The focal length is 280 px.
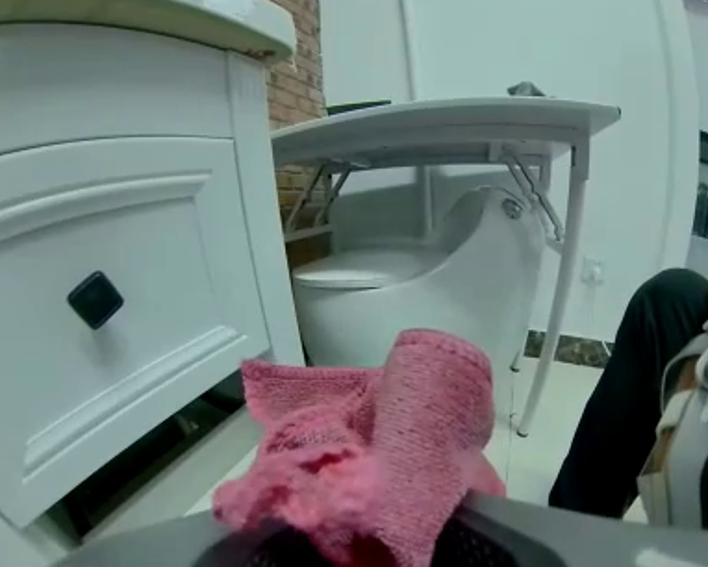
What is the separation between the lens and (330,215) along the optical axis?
107.6 centimetres

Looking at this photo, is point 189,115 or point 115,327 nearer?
point 115,327

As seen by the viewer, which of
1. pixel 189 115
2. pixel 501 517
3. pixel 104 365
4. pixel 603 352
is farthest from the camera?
pixel 603 352

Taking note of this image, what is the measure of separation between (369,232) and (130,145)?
1.054 meters

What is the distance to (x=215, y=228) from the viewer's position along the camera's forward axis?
24.5cm

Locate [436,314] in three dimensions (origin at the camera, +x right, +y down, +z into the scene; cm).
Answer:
(17.5, 6.2, 57.7)

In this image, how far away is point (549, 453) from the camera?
20.73 inches

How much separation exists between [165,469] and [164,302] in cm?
18.2

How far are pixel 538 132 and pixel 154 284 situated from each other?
615 mm

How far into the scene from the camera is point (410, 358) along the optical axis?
80mm

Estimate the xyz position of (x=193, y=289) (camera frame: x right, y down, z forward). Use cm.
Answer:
(-14.1, 0.2, 22.9)

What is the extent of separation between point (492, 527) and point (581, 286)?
111.1 centimetres

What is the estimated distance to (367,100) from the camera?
1.095m

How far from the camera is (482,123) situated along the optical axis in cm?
46.1

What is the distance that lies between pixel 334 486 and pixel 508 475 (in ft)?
2.236

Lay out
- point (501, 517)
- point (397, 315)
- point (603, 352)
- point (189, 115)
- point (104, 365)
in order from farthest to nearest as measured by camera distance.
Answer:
point (603, 352), point (397, 315), point (189, 115), point (104, 365), point (501, 517)

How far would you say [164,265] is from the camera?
0.204m

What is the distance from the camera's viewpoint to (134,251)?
0.596ft

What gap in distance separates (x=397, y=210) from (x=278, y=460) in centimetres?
112.8

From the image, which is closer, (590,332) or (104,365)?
(104,365)

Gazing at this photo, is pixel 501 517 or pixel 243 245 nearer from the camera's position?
pixel 501 517

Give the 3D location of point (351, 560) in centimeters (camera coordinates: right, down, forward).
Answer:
(-0.1, 7.0, 5.0)

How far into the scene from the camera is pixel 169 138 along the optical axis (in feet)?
0.644
